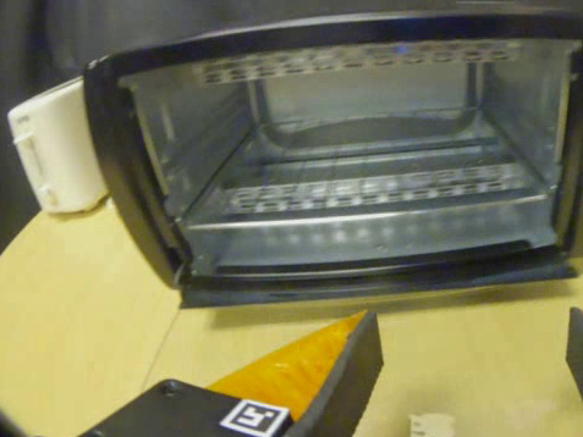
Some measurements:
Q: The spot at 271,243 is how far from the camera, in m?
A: 0.296
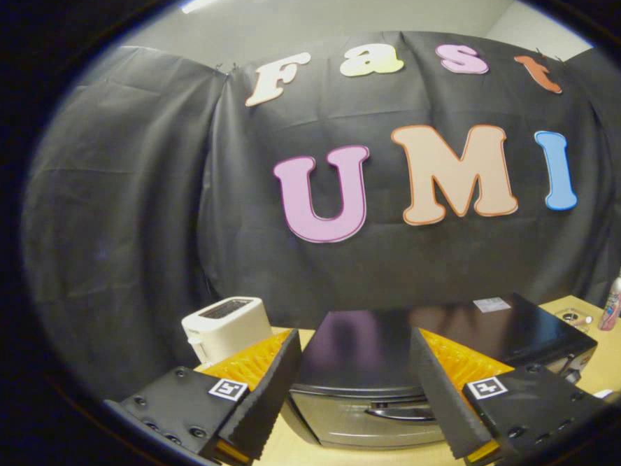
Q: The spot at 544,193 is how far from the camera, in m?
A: 0.410
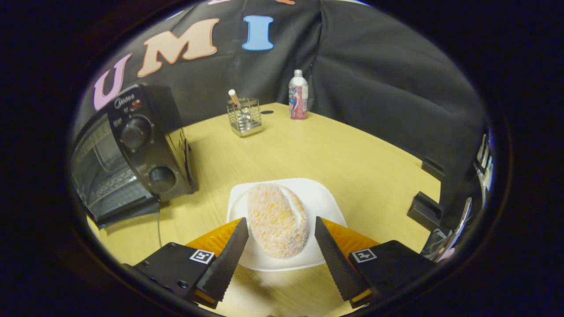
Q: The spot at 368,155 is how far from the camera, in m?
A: 0.307
